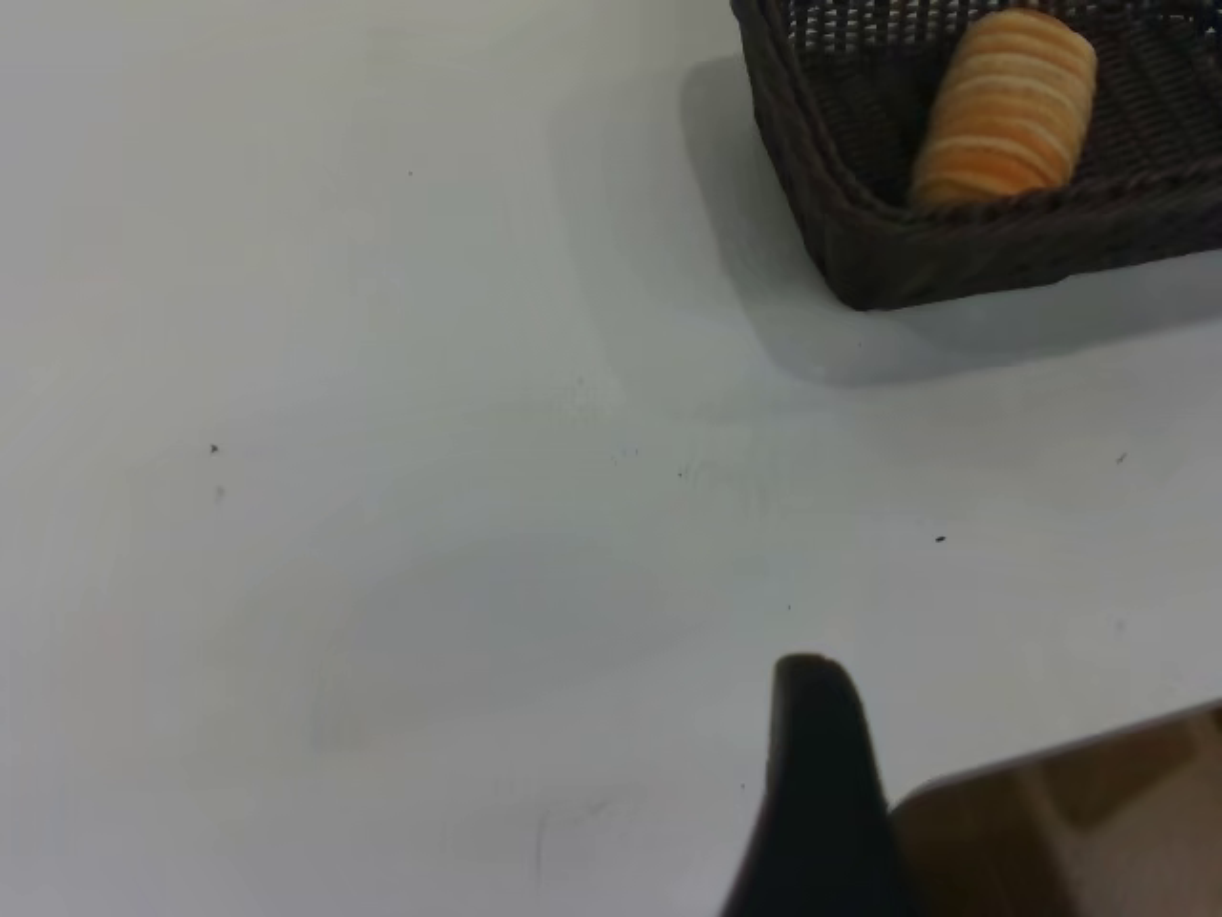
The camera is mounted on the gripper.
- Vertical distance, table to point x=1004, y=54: 2.4 inches.
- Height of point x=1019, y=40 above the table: 2.4 inches.
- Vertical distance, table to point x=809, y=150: 3.7 inches.
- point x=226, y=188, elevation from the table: 0.0 inches.
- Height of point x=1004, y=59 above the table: 2.4 inches.
